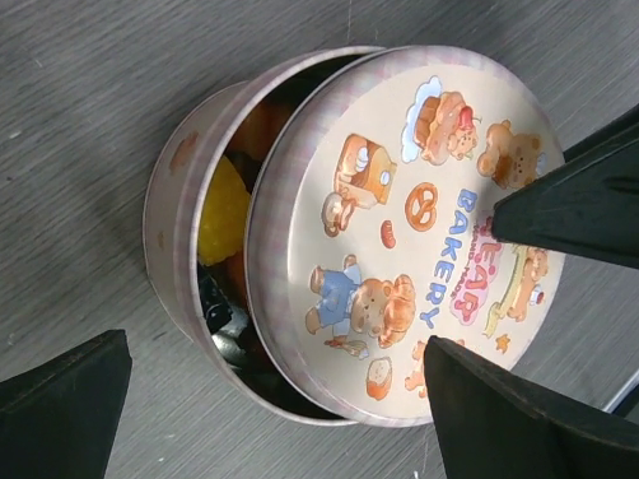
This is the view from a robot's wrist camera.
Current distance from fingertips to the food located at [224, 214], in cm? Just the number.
5.4
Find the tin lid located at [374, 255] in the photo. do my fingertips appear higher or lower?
lower
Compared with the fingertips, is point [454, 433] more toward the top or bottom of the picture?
bottom
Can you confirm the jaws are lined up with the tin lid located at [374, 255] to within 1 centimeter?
no
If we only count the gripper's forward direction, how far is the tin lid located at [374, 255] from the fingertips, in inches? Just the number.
1.0
